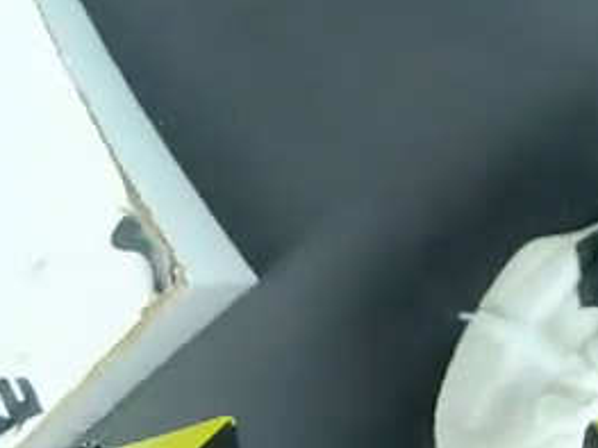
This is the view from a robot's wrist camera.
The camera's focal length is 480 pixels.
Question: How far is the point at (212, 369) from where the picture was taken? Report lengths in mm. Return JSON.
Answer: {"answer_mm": 292}

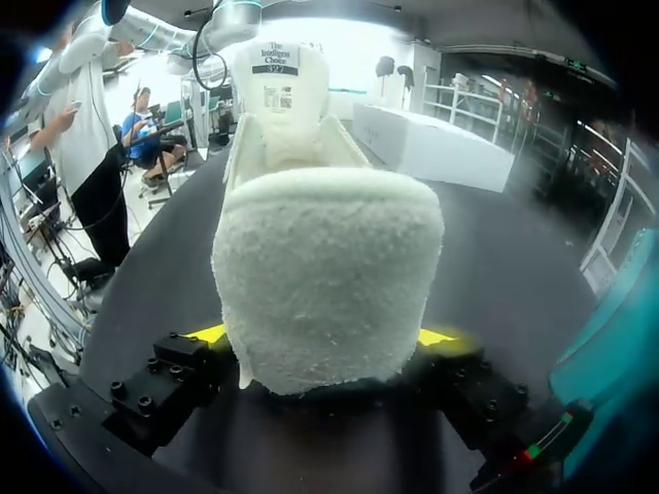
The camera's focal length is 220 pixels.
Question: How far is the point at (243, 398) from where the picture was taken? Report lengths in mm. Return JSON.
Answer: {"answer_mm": 94}

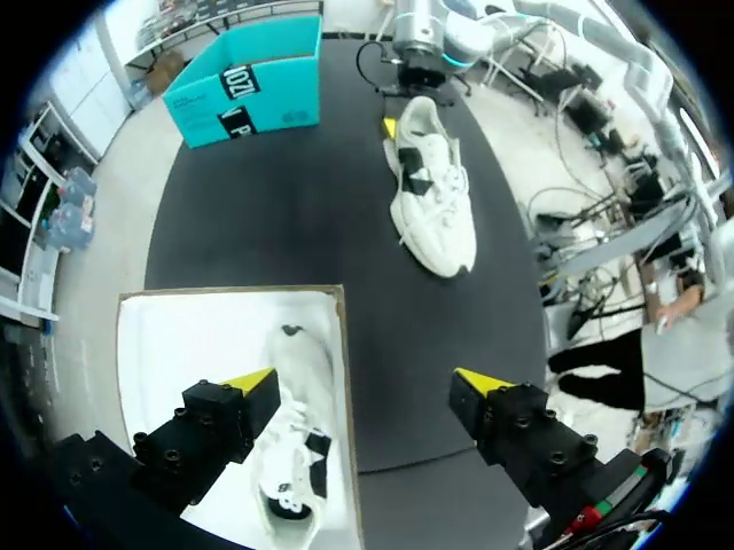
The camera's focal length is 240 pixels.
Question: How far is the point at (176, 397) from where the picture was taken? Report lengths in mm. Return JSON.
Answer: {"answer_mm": 242}

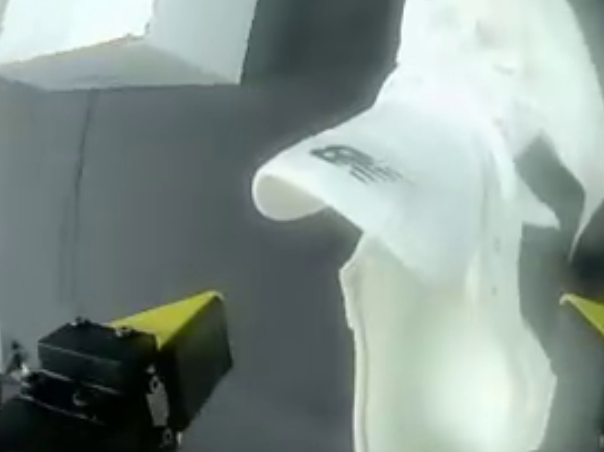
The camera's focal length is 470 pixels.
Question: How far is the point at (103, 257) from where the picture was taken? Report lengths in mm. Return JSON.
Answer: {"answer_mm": 470}

